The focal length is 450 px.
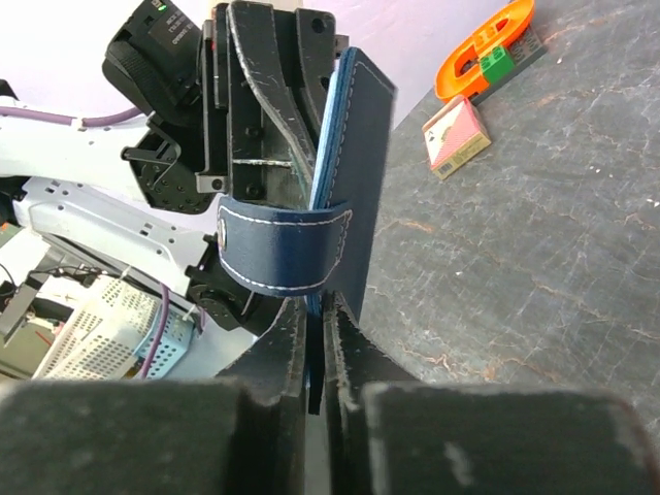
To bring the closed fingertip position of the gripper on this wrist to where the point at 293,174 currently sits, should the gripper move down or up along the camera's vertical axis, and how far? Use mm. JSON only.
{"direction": "up", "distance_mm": 51}

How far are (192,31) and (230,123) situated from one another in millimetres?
105

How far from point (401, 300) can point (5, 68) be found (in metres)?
0.672

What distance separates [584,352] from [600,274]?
54 millimetres

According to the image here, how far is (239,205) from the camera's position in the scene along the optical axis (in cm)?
11.5

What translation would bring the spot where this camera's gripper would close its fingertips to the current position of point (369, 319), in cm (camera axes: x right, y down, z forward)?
(4.5, 5.6, 30.5)

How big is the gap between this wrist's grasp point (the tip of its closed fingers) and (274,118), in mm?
91

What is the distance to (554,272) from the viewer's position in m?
0.313

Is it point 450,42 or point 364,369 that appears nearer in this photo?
point 364,369

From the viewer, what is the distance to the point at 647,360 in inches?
9.30

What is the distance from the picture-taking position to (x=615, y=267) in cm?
28.1

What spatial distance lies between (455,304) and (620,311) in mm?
128

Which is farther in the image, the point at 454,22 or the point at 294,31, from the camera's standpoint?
the point at 454,22

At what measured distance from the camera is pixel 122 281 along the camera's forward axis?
83.5cm

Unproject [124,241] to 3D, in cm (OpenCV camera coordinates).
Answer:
(-21.7, -0.6, 46.4)

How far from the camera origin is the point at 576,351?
26.9 cm

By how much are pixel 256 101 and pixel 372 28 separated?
557 mm

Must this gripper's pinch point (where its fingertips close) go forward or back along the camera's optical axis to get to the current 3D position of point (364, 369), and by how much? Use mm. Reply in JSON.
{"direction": "back", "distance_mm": 67}

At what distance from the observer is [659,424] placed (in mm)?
216

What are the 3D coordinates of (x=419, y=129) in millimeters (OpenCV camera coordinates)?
(125, -166, 628)

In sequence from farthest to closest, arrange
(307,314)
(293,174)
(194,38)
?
(194,38) > (293,174) > (307,314)

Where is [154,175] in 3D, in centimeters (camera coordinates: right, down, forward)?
(-13.8, -5.6, 34.7)

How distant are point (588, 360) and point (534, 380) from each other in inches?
1.34

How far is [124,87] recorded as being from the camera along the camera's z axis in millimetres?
298

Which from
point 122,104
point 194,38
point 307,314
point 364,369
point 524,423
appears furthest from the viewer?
point 122,104

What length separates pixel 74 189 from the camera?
1.507ft

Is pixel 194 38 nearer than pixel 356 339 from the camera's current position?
No
